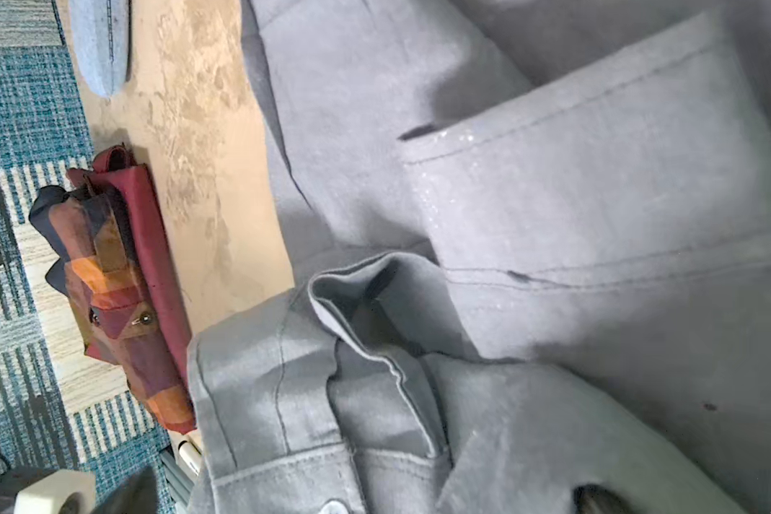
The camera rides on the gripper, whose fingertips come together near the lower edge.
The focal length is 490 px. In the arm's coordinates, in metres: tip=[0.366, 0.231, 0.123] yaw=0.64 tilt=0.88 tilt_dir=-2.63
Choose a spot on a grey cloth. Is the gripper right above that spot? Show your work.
Grey cloth: at (618, 234)
Where the gripper would land: (550, 352)
Offset right in the picture ≈ 0.012 m
Offset up in the picture ≈ 0.037 m
Picture right, in the arm's axes = (cos(yaw), sin(yaw)) = (cos(0.64), sin(0.64)) = (0.802, 0.597)
Picture up, in the arm's axes = (-sin(yaw), cos(yaw)) = (-0.597, 0.802)
Move = offset right × picture right + offset up × picture up = 0.012 × (0.802, 0.597) + 0.037 × (-0.597, 0.802) = (-0.012, 0.037) m
Target = tip + move = (0.366, 0.231) + (-0.012, 0.037) = (0.354, 0.268) m
Distance to move = √((-0.012)² + 0.037²) = 0.039 m
Lined up (within 0.02 m)? 0.039 ≥ 0.02, so no
